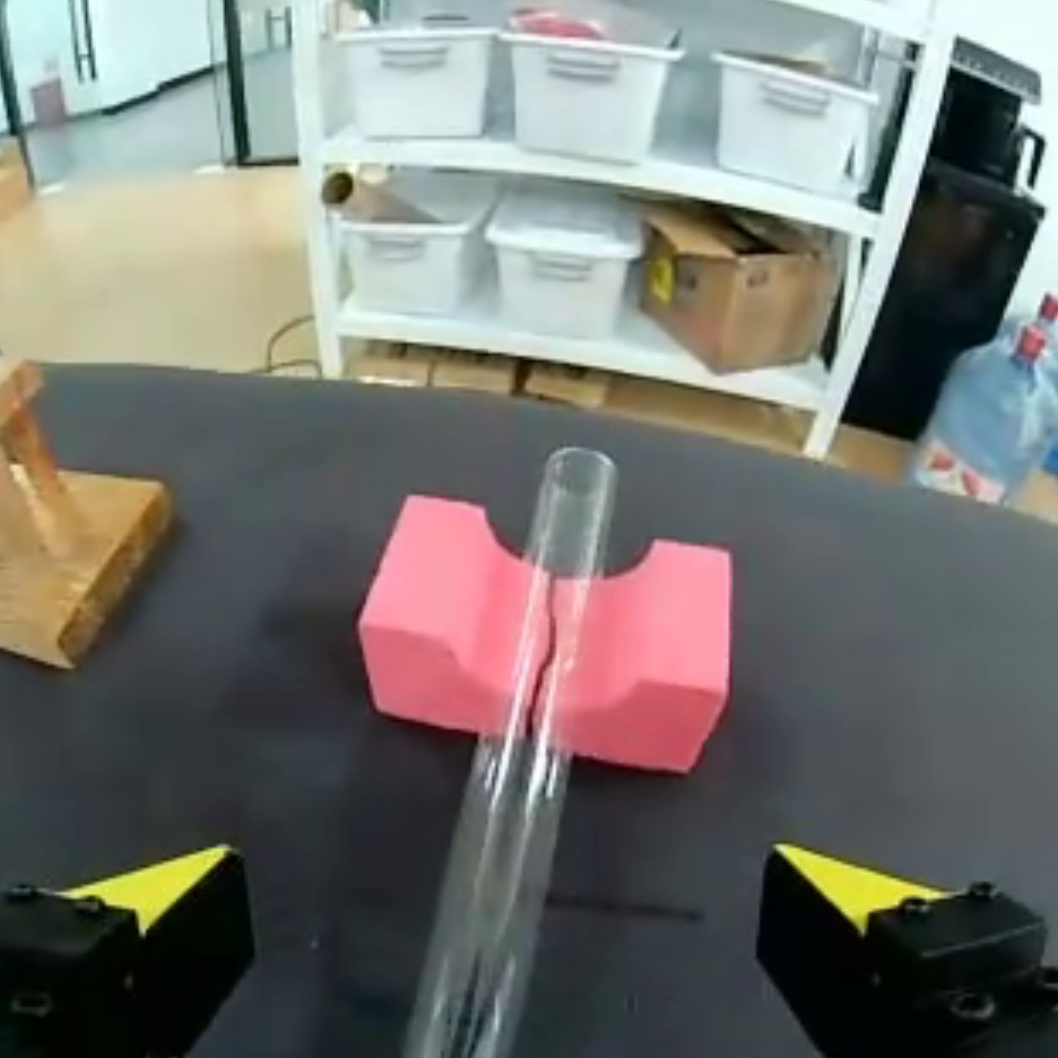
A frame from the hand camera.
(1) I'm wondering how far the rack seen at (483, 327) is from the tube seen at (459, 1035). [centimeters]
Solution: My estimate is 149.2 cm.
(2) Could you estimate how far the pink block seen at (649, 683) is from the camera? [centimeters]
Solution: It's roughly 14.9 cm from the lens.
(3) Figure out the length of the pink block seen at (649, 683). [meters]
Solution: 0.054 m.
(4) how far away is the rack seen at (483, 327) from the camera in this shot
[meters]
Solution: Depth: 1.453 m.
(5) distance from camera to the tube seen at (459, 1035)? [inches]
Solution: I'd estimate 5.2 in.
